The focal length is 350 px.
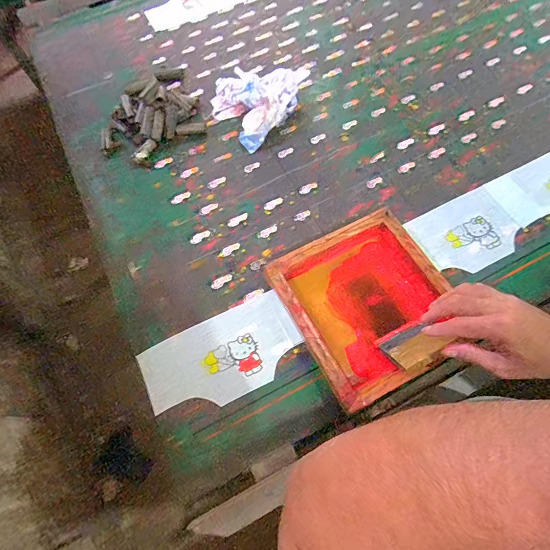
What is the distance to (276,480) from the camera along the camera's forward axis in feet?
1.651

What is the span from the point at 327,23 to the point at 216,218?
64.0 centimetres

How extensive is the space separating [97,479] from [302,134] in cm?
136.9

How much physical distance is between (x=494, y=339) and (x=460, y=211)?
0.320 m

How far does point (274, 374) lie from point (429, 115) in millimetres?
629

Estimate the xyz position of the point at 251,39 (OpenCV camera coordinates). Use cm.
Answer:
(-5.9, -59.8, 89.5)

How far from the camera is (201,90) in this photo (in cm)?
81.6

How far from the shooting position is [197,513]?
19.15 inches

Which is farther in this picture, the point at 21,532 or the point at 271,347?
the point at 21,532

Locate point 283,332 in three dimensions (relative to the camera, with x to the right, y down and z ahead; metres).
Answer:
(0.013, 0.092, 0.569)

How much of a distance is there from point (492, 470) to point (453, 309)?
0.295 metres

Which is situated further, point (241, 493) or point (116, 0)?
point (116, 0)

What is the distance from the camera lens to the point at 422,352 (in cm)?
47.9

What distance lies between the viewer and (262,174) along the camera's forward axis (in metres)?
0.704

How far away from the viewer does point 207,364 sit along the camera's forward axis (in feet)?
1.831

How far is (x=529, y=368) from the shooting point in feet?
1.270

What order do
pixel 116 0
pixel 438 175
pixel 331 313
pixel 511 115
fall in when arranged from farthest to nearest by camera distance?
1. pixel 116 0
2. pixel 511 115
3. pixel 438 175
4. pixel 331 313

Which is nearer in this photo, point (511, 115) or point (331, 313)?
point (331, 313)

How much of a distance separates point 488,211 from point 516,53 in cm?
48.7

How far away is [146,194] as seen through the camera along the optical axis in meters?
0.702

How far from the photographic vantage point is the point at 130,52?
919mm

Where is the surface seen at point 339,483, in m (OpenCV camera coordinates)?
(0.040, 0.130, 0.219)

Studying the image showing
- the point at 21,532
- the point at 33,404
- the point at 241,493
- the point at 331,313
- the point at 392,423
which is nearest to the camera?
the point at 392,423
